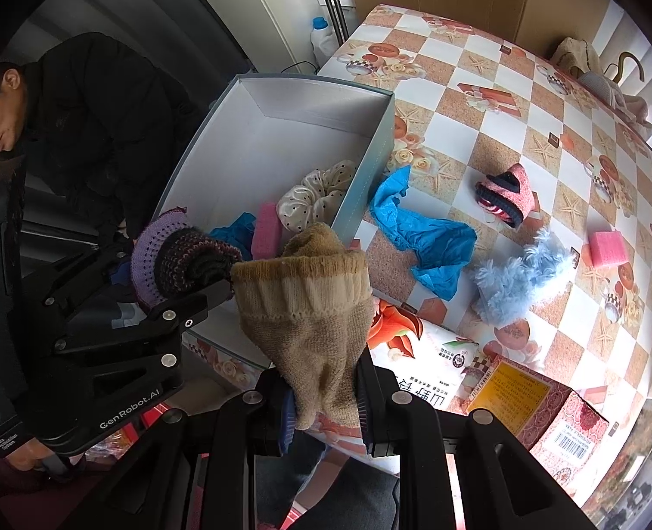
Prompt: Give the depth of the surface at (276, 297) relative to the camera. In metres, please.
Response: Approximately 0.084 m

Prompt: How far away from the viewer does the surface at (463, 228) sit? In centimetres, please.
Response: Approximately 24.8 cm

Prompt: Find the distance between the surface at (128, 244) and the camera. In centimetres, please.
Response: Approximately 55.4 cm

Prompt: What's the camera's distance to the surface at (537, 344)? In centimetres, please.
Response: Approximately 23.2 cm

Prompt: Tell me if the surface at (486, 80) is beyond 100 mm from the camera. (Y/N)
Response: Y

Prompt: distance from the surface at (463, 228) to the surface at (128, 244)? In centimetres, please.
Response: Approximately 72.7 cm

